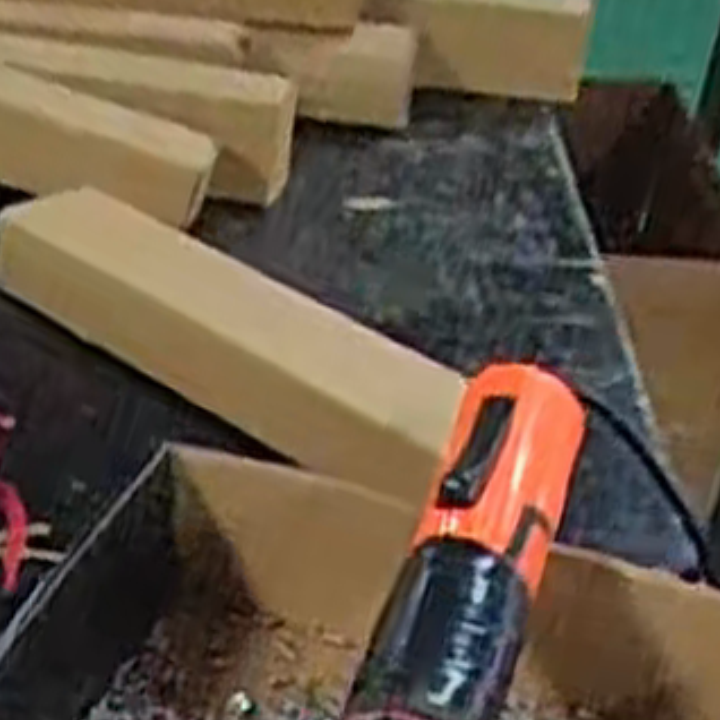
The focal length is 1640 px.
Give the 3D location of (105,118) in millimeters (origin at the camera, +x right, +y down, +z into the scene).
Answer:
(-138, -129, 893)

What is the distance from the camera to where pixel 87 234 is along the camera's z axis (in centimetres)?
73.0

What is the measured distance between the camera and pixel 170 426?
0.71 meters

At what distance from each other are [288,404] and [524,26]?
1.624 ft

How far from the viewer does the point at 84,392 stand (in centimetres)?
72.9

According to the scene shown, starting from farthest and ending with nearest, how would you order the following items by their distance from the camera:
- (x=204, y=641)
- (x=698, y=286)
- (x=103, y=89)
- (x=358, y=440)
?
(x=698, y=286) > (x=103, y=89) > (x=358, y=440) > (x=204, y=641)

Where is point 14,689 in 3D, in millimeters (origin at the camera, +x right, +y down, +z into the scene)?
(-115, 109, 530)

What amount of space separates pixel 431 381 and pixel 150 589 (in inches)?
5.83

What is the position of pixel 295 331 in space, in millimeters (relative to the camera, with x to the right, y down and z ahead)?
(-27, -12, 693)

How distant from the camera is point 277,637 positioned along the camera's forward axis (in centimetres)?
57.1

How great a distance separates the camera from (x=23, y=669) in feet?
1.75

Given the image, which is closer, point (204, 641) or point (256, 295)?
point (204, 641)

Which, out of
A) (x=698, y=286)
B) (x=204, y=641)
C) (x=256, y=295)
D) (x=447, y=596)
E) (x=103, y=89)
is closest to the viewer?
(x=447, y=596)

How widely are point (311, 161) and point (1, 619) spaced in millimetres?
442

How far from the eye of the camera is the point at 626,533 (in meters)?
0.67

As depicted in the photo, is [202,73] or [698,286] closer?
[202,73]

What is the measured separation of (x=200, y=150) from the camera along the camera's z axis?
87.2 centimetres

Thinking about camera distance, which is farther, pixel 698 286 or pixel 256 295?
pixel 698 286

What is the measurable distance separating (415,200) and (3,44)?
0.24 m

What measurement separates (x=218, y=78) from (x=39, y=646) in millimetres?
428

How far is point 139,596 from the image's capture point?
1.824 feet

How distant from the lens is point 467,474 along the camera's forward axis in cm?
48.0

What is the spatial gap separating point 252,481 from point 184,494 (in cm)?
2.5
